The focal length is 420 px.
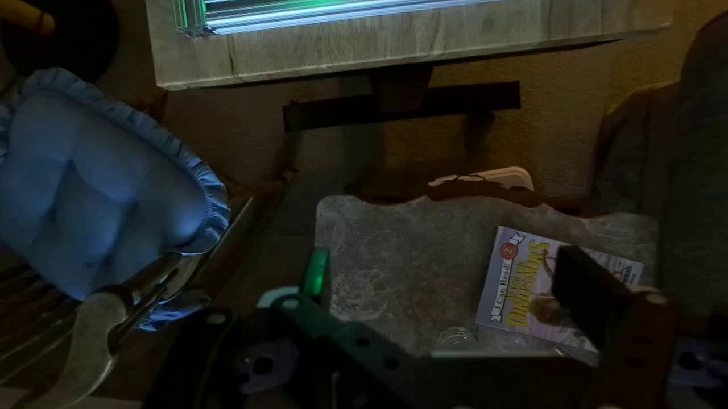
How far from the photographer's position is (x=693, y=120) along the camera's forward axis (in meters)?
0.58

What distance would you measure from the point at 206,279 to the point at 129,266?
45.0 centimetres

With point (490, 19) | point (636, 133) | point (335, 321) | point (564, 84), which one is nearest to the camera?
point (335, 321)

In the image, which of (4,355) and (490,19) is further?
(4,355)

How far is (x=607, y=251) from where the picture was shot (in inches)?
25.49

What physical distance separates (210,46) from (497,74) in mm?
874

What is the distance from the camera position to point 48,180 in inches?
33.07

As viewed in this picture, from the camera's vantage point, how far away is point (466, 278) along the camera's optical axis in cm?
66.6

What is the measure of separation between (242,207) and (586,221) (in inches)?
29.89

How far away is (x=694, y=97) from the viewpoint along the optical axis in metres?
0.58

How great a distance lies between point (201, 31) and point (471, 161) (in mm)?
859

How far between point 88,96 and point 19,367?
50.8 centimetres

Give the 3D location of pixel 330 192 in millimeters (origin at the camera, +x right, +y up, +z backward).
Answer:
(-105, 46, -1227)

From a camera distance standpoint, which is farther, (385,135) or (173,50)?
(385,135)

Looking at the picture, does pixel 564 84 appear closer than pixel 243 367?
No

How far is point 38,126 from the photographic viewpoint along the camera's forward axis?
0.81m

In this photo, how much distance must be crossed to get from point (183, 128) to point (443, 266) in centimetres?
94.9

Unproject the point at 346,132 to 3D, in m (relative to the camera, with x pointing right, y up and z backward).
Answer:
(-0.057, 0.219, -1.211)

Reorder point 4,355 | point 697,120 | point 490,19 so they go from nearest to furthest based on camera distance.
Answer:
point 490,19
point 697,120
point 4,355

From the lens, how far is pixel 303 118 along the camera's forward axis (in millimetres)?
1134

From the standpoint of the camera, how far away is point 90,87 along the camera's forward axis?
2.703ft

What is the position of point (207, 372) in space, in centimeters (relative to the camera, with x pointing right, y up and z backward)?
(-3.3, -3.5, -8.8)

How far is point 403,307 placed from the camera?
677 millimetres
